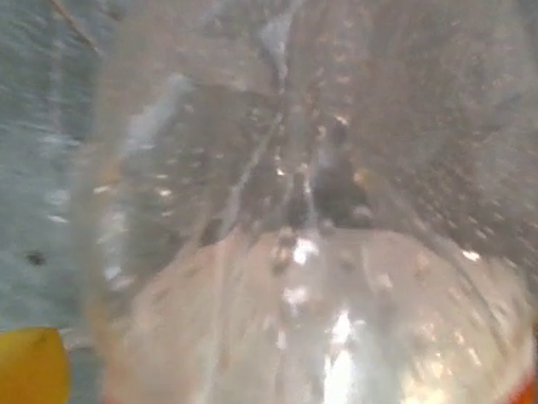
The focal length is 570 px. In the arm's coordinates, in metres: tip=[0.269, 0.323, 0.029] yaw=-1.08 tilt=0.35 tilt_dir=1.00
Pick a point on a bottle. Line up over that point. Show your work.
Bottle: at (323, 204)
Spot straight below the gripper: (332, 319)
Offset right in the picture ≈ 0.003 m
Offset up in the picture ≈ 0.030 m
Picture right, in the arm's axes = (cos(yaw), sin(yaw)) = (cos(-1.08), sin(-1.08)) = (0.471, -0.882)
Picture up, in the arm's axes = (-sin(yaw), cos(yaw)) = (0.882, 0.471)
Move = offset right × picture right + offset up × picture up = 0.003 × (0.471, -0.882) + 0.030 × (0.882, 0.471) = (0.028, 0.011) m
Target = tip + move = (0.269, 0.323) + (0.028, 0.011) = (0.297, 0.334) m
Length of the move = √(0.028² + 0.011²) = 0.030 m
Lined up to begin with (within 0.02 m)? 0.030 ≥ 0.02, so no
